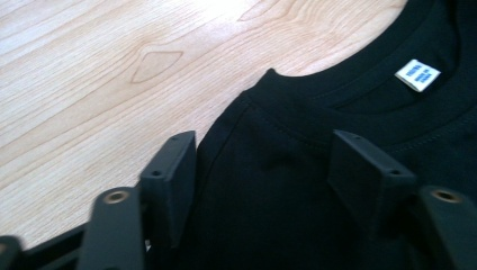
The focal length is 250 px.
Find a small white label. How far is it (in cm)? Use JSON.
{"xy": [416, 74], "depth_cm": 12.3}
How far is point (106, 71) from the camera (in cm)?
12.8
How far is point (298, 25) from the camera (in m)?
0.139
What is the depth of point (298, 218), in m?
0.085
